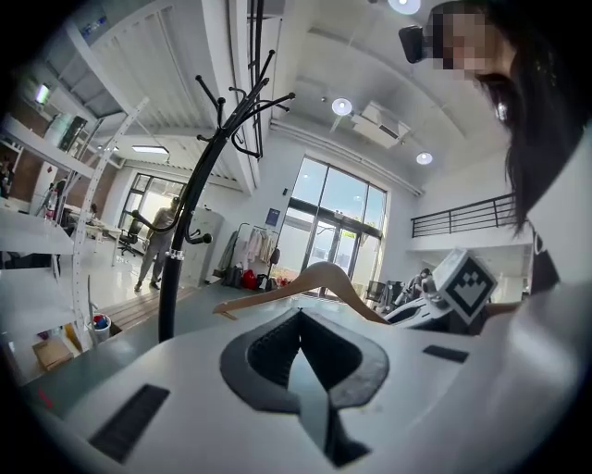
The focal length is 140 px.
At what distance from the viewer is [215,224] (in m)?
3.093

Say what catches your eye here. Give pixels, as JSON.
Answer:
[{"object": "hanger", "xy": [314, 278]}, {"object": "rack", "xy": [169, 294]}]

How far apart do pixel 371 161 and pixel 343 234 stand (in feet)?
8.845

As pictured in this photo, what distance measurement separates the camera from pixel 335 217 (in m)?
4.392

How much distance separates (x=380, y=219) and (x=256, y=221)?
439.0 centimetres

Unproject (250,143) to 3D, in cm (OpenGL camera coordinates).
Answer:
(-84.0, 167.0, -212.6)

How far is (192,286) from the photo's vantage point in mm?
2353

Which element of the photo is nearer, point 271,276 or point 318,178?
point 271,276

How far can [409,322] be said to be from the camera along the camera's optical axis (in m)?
0.150

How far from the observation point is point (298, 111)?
3557mm

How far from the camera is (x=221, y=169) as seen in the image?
123.20 inches

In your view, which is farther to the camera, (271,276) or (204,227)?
(271,276)

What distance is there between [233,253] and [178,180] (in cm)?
300.8

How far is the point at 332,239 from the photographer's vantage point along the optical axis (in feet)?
14.169

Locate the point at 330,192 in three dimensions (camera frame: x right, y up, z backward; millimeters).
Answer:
(1090, 1537, -4443)

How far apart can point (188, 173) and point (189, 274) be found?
2980 millimetres

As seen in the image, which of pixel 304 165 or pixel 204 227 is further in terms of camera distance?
pixel 304 165

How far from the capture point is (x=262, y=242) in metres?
3.390
